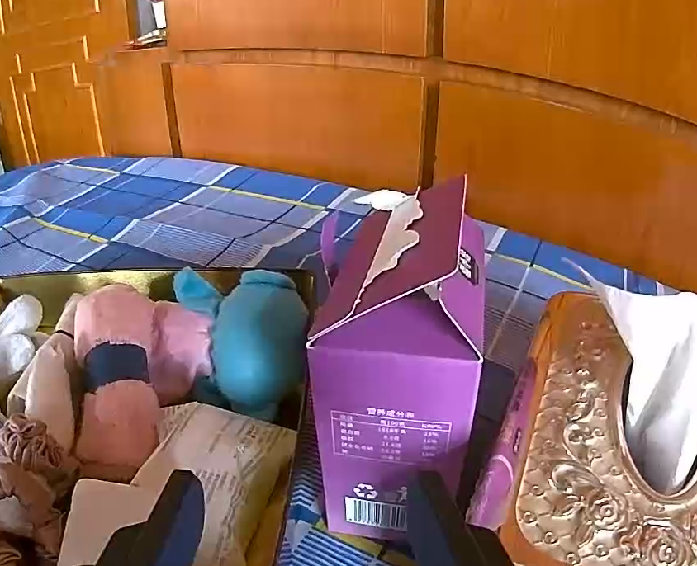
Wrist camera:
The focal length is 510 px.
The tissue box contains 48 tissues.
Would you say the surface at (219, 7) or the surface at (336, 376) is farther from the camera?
surface at (219, 7)
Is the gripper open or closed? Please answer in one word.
Open
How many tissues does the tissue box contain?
The tissue box contains 48 tissues.
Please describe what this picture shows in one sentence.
The picture shows a box holding soft toys and other items, a purple carton, and an ornate gold tissue box on a blue plaid cloth, with wooden panelling behind them and dark gripper fingers in the foreground.
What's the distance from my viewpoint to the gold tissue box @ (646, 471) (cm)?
14.1
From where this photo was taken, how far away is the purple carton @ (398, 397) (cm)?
17.2
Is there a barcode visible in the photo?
Yes, a barcode is visible on the front of the purple carton.
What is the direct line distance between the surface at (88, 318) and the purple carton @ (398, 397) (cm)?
20.8
